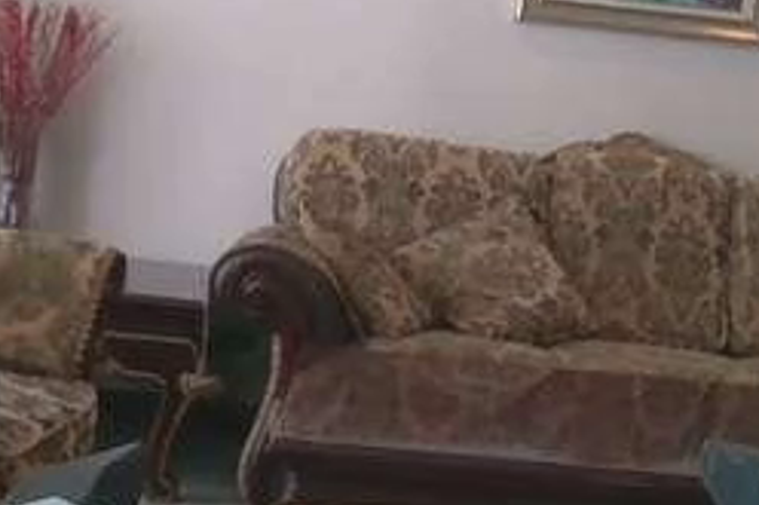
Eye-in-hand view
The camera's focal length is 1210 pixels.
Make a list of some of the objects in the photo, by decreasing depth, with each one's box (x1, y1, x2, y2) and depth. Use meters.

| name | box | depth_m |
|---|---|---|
| patterned cushion | [542, 135, 735, 352] | 3.350 |
| patterned cushion | [275, 132, 536, 251] | 3.327 |
| patterned cushion | [395, 202, 588, 346] | 3.115 |
| patterned cushion | [306, 226, 435, 340] | 2.854 |
| wooden side table | [104, 260, 223, 499] | 2.830 |

